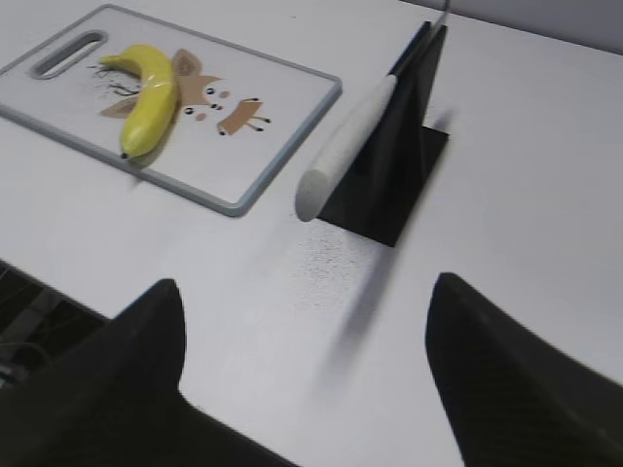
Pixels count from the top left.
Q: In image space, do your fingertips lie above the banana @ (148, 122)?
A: No.
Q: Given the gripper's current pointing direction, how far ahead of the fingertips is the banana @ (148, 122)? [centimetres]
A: Close to 35.2 centimetres.
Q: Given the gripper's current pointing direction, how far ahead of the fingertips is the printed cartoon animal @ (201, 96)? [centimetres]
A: Close to 43.0 centimetres.
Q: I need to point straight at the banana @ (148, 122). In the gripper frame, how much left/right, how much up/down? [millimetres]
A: It's 144 millimetres left and 34 millimetres down.
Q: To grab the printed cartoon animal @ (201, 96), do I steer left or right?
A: Left, as far as I can tell.
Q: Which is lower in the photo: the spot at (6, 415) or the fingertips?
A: The spot at (6, 415) is lower in the photo.
